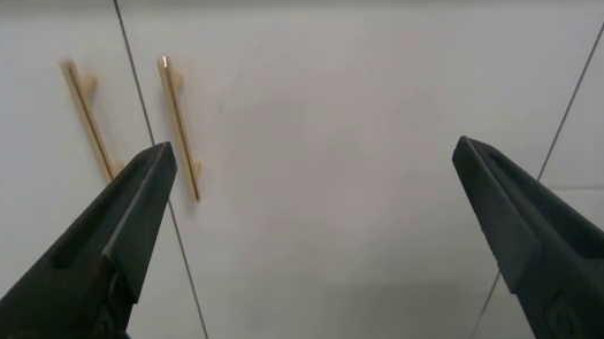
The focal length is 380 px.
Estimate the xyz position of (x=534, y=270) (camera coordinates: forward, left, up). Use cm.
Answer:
(8.8, -5.4, -2.4)

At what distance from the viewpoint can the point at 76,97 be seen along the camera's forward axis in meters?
0.291

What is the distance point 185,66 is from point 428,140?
8.73 inches

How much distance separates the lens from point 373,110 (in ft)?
1.066

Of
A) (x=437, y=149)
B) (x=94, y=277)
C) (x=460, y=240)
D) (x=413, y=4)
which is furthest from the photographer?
(x=460, y=240)

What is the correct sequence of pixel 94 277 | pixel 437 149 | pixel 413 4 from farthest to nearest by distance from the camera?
pixel 437 149 → pixel 413 4 → pixel 94 277

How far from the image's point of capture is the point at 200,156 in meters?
0.344

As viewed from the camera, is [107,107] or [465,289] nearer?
[107,107]

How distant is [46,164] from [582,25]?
0.470 meters

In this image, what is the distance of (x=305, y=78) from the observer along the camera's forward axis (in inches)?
11.96

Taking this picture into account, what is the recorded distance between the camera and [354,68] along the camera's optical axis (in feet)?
0.987

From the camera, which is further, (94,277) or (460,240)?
(460,240)

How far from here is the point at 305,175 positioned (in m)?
0.364

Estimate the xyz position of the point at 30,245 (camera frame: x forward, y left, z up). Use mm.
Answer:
(403, 305, -85)

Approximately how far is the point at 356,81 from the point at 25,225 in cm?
37.3

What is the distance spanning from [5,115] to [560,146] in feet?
1.650

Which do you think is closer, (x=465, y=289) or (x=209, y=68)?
(x=209, y=68)

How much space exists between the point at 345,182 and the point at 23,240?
358 mm

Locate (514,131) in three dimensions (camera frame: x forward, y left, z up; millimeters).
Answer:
(347, -194, 35)

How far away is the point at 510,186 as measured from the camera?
0.103 m

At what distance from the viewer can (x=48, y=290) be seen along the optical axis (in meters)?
0.068

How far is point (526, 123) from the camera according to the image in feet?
1.124

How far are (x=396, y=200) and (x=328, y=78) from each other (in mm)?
155
